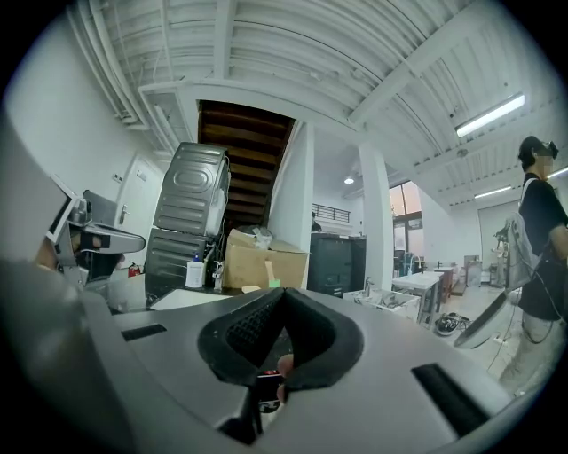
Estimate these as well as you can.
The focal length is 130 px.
From the lens, the spot at pixel [240, 109] is about 4.8 ft away.
From the lens, the spot at pixel [381, 231] is about 4.2 ft away.
From the lens, the spot at pixel [365, 277] is about 4.5 ft away.
From the lens, the spot at pixel [303, 285] is about 3.6 ft away.
From the lens, the spot at pixel [291, 207] is about 5.1 ft away.
From the lens, the spot at pixel [216, 285] is about 2.3 ft away.
A straight line from the spot at pixel [303, 285] to the spot at pixel [216, 285] would be 2.4 ft long.
The Euclidean distance from the spot at pixel [291, 207] to the spot at pixel [381, 231] measures 3.4 ft.
